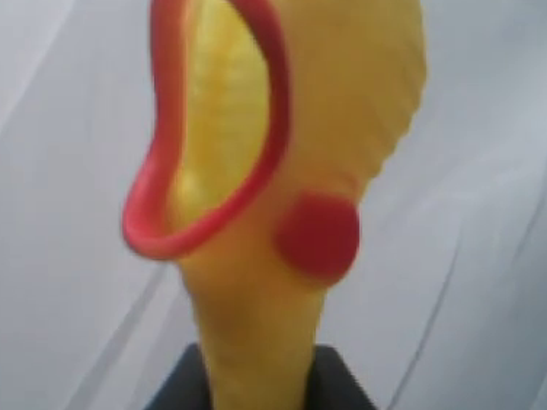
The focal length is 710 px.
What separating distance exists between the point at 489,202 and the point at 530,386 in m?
0.12

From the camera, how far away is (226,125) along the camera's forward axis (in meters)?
0.10

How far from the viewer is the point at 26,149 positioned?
411 mm

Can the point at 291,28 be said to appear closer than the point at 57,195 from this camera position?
Yes

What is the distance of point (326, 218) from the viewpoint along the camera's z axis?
98 millimetres

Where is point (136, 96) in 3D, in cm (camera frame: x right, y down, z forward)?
(-8.1, -6.4, 41.8)

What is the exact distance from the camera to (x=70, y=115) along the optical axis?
41.3 cm

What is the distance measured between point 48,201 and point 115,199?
3.9 cm

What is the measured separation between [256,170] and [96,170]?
13.34 inches

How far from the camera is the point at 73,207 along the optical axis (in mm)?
419

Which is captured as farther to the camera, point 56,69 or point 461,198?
point 461,198

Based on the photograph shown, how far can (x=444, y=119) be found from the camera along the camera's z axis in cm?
44.7

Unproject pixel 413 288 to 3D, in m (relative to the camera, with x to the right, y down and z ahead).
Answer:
(0.087, 0.052, 0.448)

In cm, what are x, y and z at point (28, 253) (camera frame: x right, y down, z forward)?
(-14.4, 2.9, 42.0)

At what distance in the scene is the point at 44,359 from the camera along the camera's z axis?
426 mm

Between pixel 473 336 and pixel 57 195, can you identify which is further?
pixel 473 336

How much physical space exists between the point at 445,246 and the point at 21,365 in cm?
26.8

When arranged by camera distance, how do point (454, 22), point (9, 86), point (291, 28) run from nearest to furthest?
point (291, 28)
point (9, 86)
point (454, 22)

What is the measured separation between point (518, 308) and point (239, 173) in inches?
15.65

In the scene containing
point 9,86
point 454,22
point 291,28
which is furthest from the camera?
point 454,22

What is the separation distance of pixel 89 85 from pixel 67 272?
11.1 centimetres

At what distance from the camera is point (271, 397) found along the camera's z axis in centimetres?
10.2

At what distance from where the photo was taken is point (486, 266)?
1.484 feet
